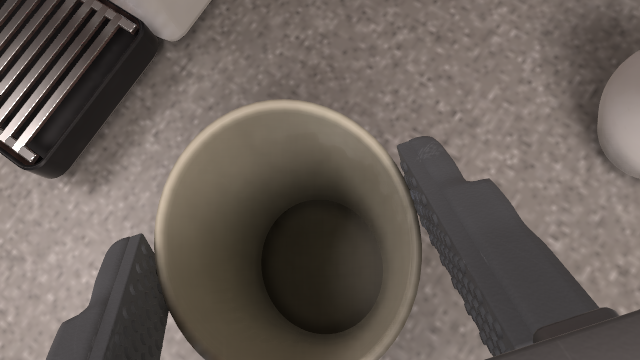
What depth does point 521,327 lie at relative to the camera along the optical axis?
85 millimetres

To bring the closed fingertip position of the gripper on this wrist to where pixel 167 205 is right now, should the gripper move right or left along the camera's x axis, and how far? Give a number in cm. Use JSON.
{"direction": "left", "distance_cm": 3.1}

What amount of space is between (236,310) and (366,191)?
2.32 inches

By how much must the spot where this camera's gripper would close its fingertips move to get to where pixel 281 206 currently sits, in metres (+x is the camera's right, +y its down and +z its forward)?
(-0.005, 0.001, 0.079)

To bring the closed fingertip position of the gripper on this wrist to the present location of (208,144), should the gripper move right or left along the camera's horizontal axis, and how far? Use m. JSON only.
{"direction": "left", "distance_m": 0.021}

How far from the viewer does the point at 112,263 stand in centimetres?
13.9

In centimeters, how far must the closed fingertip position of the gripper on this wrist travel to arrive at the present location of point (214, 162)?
3.0

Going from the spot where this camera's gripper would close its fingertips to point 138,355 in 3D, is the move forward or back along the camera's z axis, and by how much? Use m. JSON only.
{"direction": "back", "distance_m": 0.029}

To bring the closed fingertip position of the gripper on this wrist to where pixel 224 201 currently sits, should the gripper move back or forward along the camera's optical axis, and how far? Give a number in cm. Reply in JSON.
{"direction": "forward", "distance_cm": 3.4}

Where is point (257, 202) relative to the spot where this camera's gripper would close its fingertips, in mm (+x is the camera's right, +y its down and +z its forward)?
(-13, -2, 58)

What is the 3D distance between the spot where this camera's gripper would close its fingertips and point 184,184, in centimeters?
3.0

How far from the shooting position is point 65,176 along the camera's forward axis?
358 mm

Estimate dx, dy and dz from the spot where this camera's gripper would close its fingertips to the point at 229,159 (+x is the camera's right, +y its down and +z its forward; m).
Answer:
(-0.017, -0.017, 0.020)

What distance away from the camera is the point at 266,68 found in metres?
0.36

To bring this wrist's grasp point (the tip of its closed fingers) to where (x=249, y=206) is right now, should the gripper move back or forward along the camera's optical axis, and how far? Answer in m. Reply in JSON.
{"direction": "forward", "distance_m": 0.054}

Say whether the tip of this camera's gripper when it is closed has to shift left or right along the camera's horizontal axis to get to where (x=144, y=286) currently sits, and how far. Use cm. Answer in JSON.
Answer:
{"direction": "left", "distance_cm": 3.2}

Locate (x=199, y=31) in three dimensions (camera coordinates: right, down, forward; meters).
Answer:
(-0.080, -0.098, 0.371)

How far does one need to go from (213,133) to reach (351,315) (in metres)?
0.11

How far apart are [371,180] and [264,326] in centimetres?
6.6

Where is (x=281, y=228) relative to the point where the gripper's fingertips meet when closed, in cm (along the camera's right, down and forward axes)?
(-0.5, 1.0, 8.5)
